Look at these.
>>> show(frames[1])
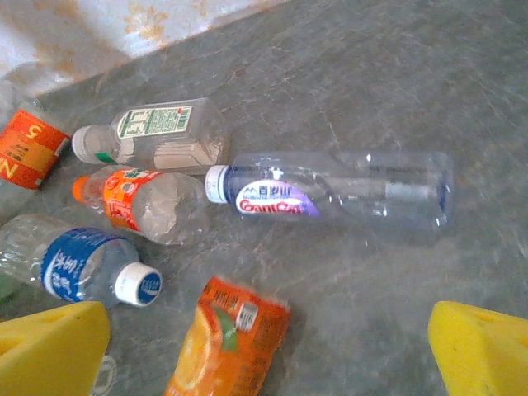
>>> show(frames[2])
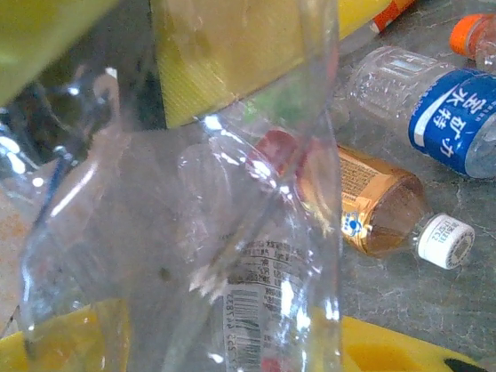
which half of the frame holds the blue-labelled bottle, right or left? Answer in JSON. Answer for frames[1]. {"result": "right"}
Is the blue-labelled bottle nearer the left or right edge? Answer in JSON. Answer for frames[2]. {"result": "right"}
